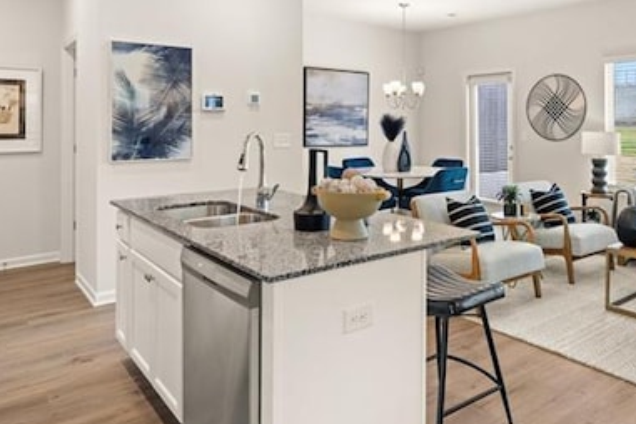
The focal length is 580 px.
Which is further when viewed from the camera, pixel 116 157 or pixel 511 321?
pixel 116 157

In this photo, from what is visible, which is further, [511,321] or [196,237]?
[511,321]

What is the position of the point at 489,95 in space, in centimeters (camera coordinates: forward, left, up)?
(774, -235, 158)

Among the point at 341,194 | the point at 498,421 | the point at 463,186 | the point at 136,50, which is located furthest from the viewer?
the point at 463,186

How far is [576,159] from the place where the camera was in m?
6.53

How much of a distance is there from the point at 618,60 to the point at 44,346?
594cm

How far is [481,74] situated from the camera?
766 cm

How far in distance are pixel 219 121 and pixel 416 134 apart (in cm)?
436

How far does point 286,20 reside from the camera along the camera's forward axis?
5.33 meters

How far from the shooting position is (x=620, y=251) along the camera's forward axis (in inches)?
157

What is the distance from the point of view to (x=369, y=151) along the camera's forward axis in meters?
8.28

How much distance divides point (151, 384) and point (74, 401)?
39 centimetres

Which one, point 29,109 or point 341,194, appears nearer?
point 341,194

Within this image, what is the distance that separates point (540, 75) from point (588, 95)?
737 millimetres

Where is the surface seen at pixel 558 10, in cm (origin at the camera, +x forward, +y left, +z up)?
(661, -284, 238)

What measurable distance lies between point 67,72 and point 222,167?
1934mm

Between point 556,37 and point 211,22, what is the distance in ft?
13.5

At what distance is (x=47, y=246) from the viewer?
239 inches

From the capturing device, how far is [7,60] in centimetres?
572

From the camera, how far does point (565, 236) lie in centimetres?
476

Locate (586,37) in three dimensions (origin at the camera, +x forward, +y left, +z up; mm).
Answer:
(6329, -3060, 1991)

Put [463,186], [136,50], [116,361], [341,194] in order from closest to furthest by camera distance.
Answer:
[341,194] → [116,361] → [136,50] → [463,186]

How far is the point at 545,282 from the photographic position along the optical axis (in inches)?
187
